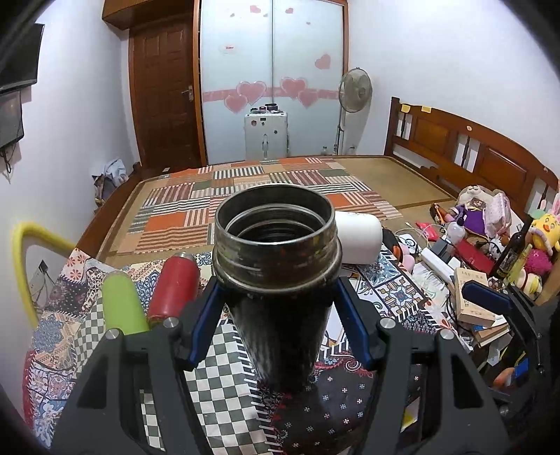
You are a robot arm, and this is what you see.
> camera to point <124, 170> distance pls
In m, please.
Estimated at 1.536 metres.
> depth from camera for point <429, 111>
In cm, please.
Looks like 104.6 centimetres.
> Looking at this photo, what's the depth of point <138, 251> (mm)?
It's roughly 644 millimetres from the lens.
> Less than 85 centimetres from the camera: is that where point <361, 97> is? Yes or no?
No
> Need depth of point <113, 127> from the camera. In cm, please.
163.4 centimetres.
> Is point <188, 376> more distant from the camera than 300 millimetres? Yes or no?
No
